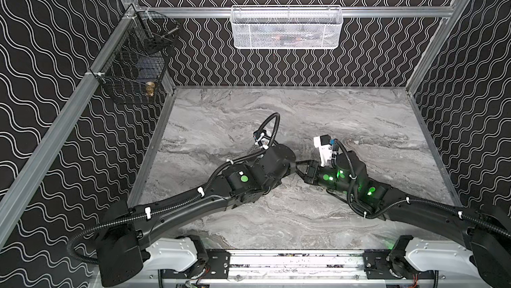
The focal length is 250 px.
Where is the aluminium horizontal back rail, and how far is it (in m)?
(141, 12), 0.926 m
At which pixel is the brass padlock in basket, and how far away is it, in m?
(150, 85), 0.820 m
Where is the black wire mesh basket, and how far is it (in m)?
(133, 71), 0.948 m
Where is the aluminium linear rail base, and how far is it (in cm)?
(264, 266), 77.0 cm
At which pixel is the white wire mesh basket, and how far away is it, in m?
(307, 29), 0.962 m
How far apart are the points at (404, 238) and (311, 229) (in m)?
0.277
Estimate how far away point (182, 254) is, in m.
0.591
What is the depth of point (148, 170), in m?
0.984
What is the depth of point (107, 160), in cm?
81.1
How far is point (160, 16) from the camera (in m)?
0.933
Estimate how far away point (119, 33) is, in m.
0.836
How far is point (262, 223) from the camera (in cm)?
83.7
